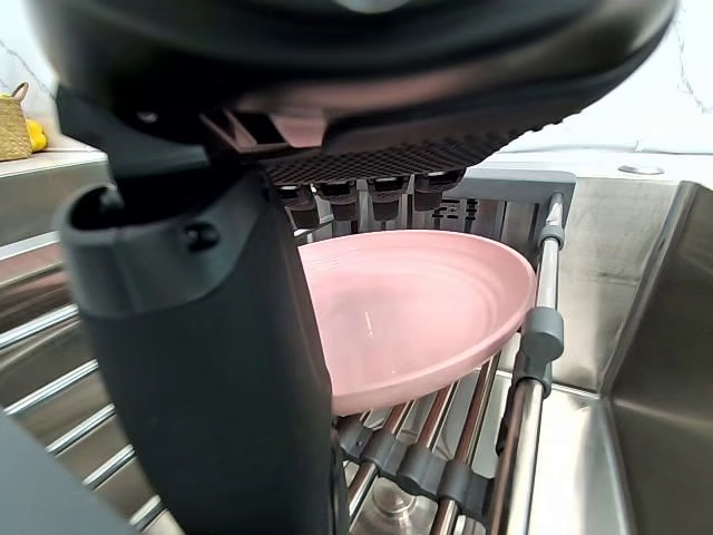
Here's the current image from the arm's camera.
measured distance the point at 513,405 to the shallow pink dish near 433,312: 11.1 centimetres
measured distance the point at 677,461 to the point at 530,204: 18.3 centimetres
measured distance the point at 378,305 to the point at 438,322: 4.7 centimetres
